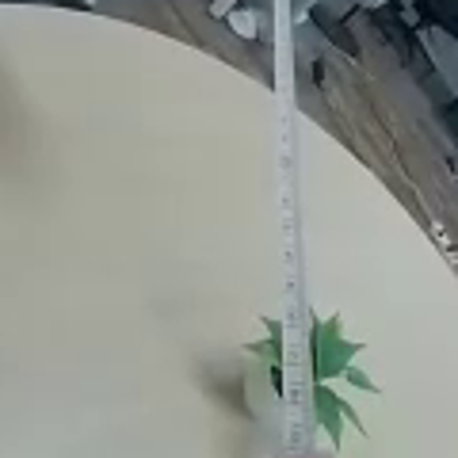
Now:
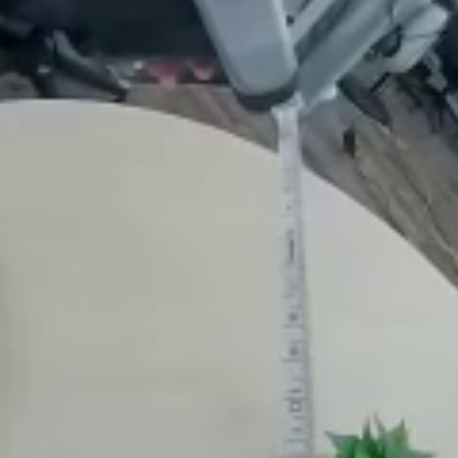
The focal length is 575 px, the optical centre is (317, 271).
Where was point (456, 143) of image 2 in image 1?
[424, 79]
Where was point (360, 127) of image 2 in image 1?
[328, 58]
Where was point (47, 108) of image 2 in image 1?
[20, 12]
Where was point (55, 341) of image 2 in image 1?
[14, 228]
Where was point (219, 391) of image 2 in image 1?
[168, 283]
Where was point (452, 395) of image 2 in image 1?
[393, 306]
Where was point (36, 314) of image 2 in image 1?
out of view
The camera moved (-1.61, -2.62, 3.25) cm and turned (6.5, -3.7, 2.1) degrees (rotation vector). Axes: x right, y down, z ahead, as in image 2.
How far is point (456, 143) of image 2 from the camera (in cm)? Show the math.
Same point in image 1: (424, 79)
Lens distortion: too large to triangulate
Estimated depth: about 411.8 cm
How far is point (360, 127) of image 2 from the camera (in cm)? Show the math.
Same point in image 1: (328, 58)
Lens distortion: too large to triangulate
Estimated depth: about 313.8 cm
